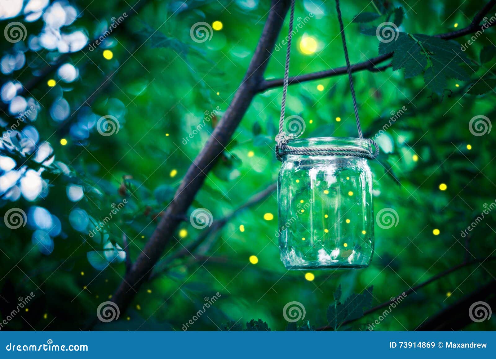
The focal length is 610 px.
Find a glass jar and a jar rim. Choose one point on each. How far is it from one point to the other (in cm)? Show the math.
Glass jar: at (326, 207), depth ≈ 53.6 cm
Jar rim: at (331, 142), depth ≈ 53.3 cm
Gap in the image plane ≈ 5.7 cm
Depth gap = 53.6 - 53.3 = 0.3 cm
Distance = √(gap in the image plane² + depth gap²) = √(5.7² + 0.3²) = 5.7 cm
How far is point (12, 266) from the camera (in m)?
0.707
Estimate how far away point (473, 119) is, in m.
0.783
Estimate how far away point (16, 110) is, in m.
0.747
